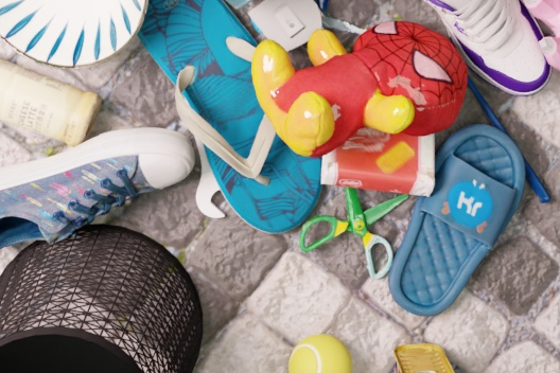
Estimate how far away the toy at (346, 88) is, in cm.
93.3
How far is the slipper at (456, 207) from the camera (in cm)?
100.3
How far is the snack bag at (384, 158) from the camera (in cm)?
97.9
